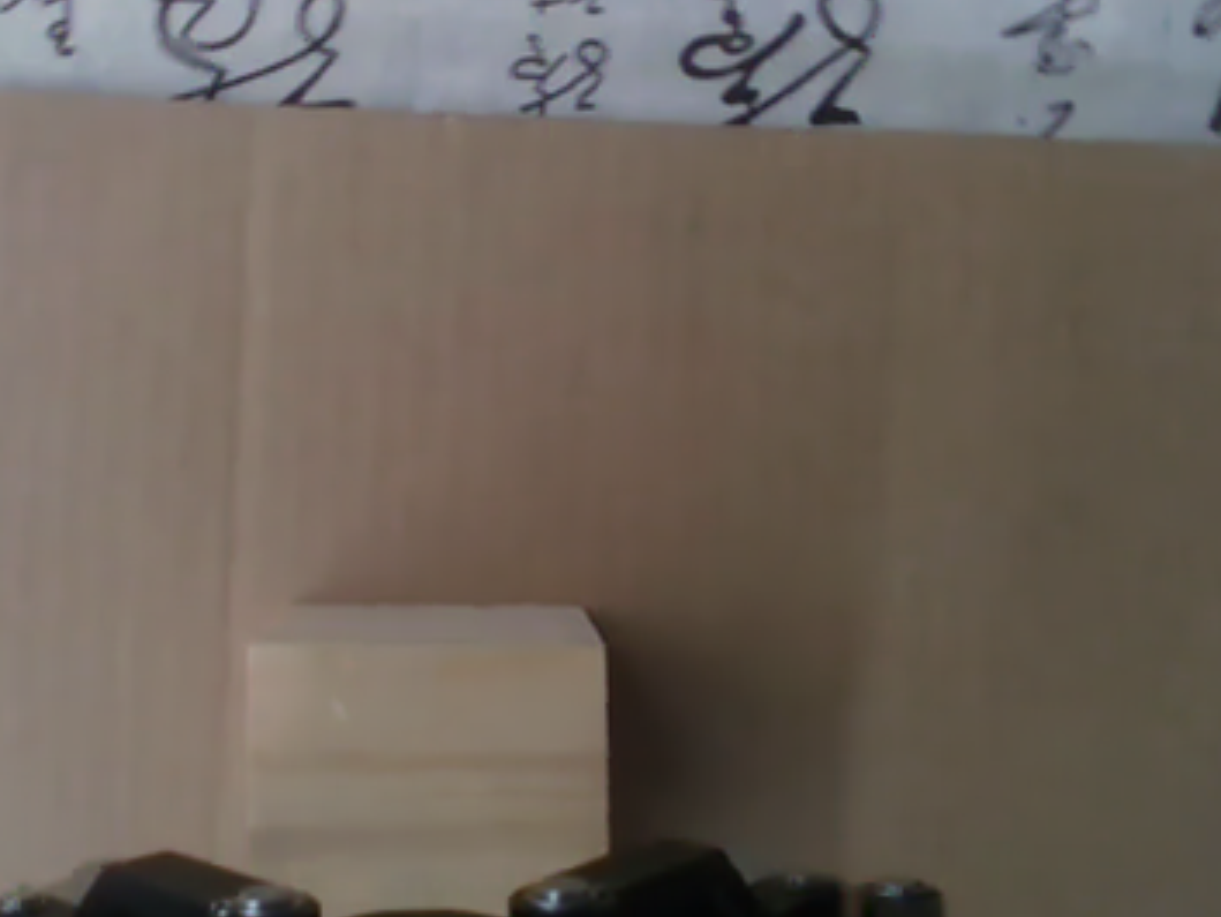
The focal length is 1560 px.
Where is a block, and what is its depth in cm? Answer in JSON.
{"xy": [427, 711], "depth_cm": 25.8}
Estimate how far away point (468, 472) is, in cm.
31.9
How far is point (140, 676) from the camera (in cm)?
32.0
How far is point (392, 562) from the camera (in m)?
0.319
